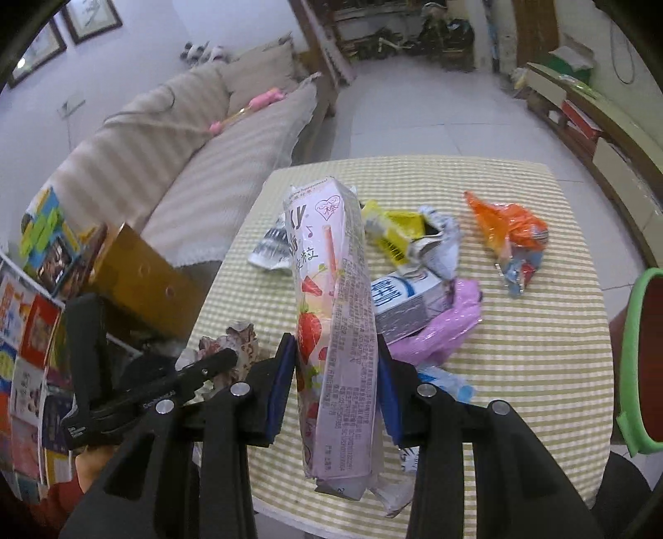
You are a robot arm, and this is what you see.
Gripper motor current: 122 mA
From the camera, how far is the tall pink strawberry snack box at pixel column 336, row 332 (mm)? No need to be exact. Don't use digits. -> Ninety-seven millimetres.
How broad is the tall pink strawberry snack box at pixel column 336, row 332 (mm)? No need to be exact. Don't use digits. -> Thirty-four millimetres.
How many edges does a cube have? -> Twelve edges
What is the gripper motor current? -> The gripper motor current is 122 mA.
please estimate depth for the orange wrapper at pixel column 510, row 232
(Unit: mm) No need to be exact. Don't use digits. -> Two hundred eleven millimetres.
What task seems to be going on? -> Picking up packaging from a table
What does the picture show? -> A gripper holds a tall pink snack box with strawberries on it above a checkered table scattered with crumpled wrappers.
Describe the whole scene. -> A table with a checkered cover stands in a living space, with crumpled wrappers and packaging on it and a gripper holding a pink box in front. A striped sofa is against the wall on the left, with colourful printed items near it. A bin with a green rim is on the right, and a low shelf runs along the wall behind it.
